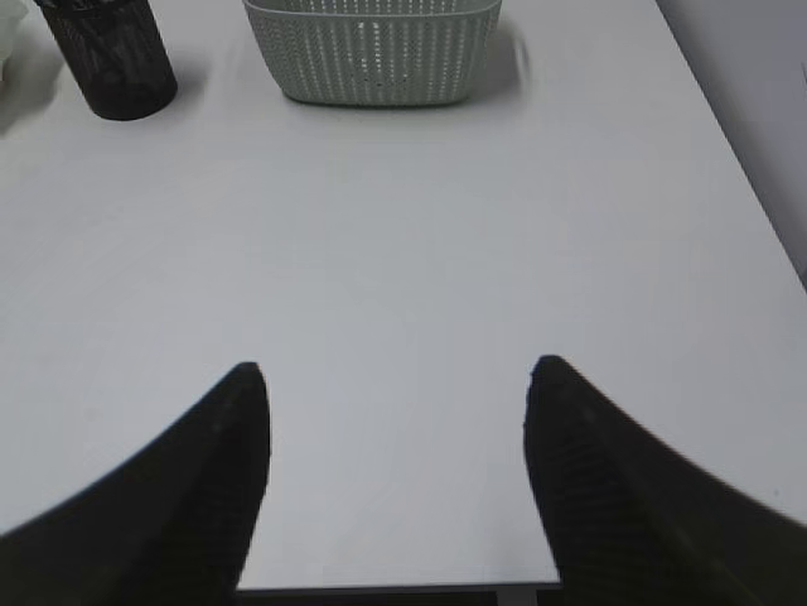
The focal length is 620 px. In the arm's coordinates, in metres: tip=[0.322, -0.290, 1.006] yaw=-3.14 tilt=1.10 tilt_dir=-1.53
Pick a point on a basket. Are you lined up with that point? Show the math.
Basket: pixel (332, 51)
Spot straight below the gripper: below the picture
Gap right in the picture ~ -0.052 m
Gap up in the picture ~ 0.365 m
Picture right, in the arm's axes = (cos(yaw), sin(yaw)) = (cos(-3.14), sin(-3.14)) = (-1.000, -0.002)
Picture up, in the arm's axes = (-sin(yaw), cos(yaw)) = (0.002, -1.000)
Move = gap right * picture right + gap up * picture up = -0.052 * (-1.000, -0.002) + 0.365 * (0.002, -1.000) = (0.053, -0.365) m
New position = tip + move = (0.322, -0.290) + (0.053, -0.365) = (0.375, -0.655) m
Length of the move = sqrt(0.053**2 + (-0.365)**2) = 0.369 m
Lined up (within 0.02 m)? 0.369 >= 0.02, so no
